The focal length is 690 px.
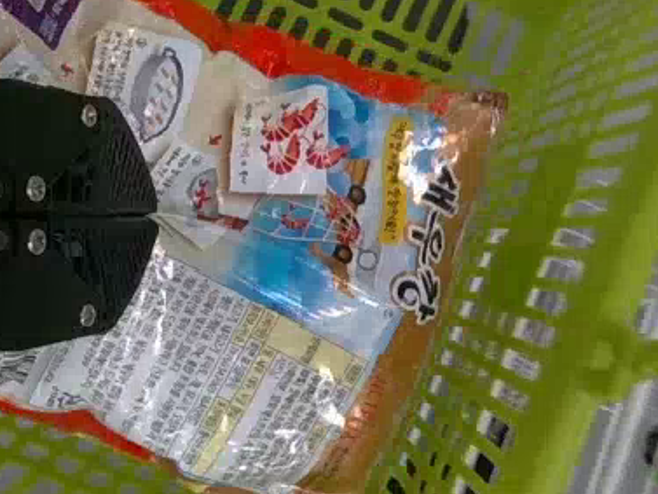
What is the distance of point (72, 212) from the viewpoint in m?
0.15

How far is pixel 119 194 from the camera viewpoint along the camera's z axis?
167 mm

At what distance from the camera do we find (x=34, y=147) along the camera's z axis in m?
0.14

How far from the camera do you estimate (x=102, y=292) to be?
15.9 cm

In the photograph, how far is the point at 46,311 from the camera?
0.14 metres

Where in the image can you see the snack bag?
[308,250]

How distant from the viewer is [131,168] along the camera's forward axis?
0.562 feet

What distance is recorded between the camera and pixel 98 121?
0.16m

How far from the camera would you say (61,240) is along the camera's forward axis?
0.15 m
